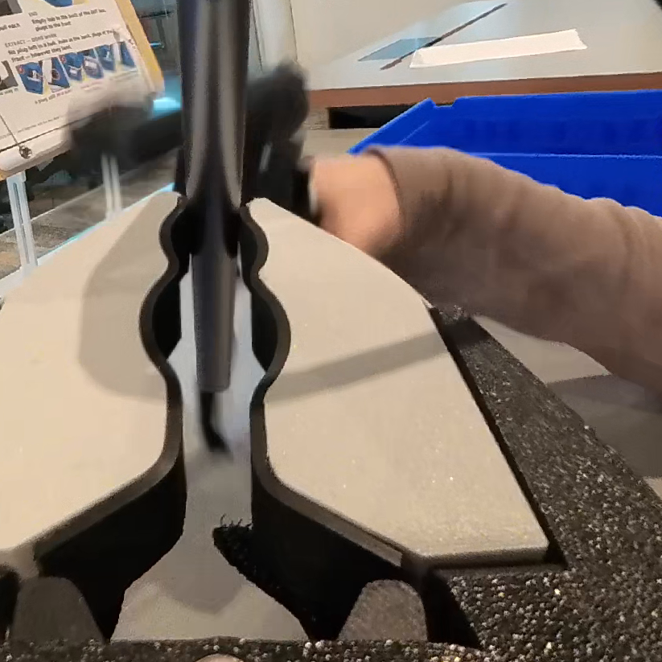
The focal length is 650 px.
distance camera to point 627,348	38 centimetres.
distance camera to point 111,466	7 centimetres.
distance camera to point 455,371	9 centimetres.
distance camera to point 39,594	6 centimetres.
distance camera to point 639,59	97 centimetres.
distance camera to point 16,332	8 centimetres.
